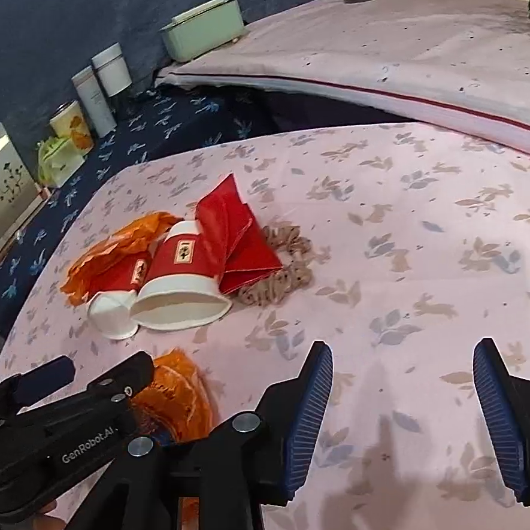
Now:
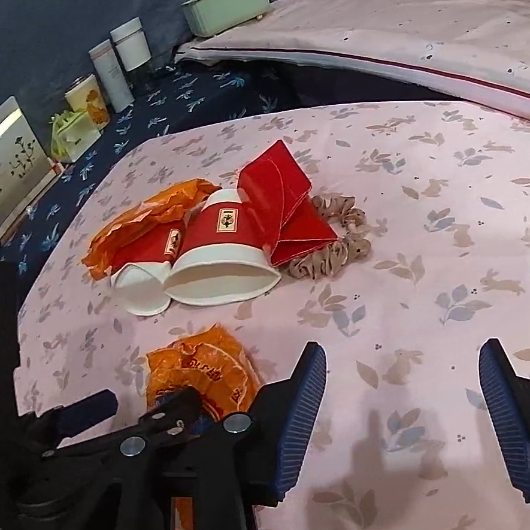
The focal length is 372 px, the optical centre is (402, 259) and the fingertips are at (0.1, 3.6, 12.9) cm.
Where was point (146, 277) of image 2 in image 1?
[115, 305]
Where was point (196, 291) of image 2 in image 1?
[159, 318]
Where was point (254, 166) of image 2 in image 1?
[208, 199]
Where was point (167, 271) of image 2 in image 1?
[132, 299]
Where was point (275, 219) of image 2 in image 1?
[222, 251]
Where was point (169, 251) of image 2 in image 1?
[135, 281]
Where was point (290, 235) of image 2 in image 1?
[235, 266]
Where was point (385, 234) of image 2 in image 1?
[327, 261]
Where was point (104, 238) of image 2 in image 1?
[79, 268]
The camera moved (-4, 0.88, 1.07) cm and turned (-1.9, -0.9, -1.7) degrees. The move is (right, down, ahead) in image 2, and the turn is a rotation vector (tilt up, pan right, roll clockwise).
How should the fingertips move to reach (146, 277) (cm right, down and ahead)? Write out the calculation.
In image 1: (115, 305)
Lens distortion: too large to triangulate
Estimated depth ≈ 22.3 cm
Right of the camera ≈ -18.6 cm
Down from the camera ≈ 1.3 cm
From the fingertips = (right, down, depth) - fingertips = (-18.6, 1.3, 22.3) - (0.1, 3.6, 12.9) = (-18.7, -2.3, 9.4) cm
Would closing now pinch that exact spot? no
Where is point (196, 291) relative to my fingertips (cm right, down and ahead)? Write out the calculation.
In image 1: (159, 318)
Lens distortion: too large to triangulate
Estimated depth ≈ 23.7 cm
Right of the camera ≈ -14.8 cm
Down from the camera ≈ 2.3 cm
From the fingertips = (right, down, depth) - fingertips = (-14.8, 2.3, 23.7) - (0.1, 3.6, 12.9) = (-14.9, -1.3, 10.8) cm
Would closing now pinch that exact spot? no
